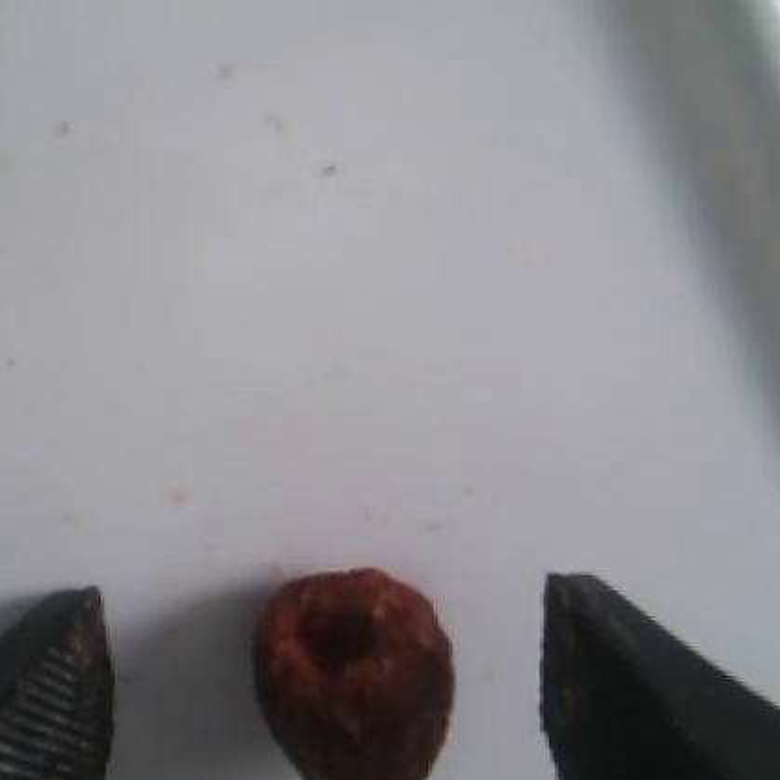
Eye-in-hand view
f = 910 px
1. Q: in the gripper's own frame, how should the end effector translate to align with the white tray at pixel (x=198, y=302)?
left by 1.6 centimeters, up by 4.4 centimeters
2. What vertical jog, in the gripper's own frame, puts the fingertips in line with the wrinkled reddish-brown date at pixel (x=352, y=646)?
up by 0.6 centimeters
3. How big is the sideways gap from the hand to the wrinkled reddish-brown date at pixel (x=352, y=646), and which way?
right by 0.3 centimeters
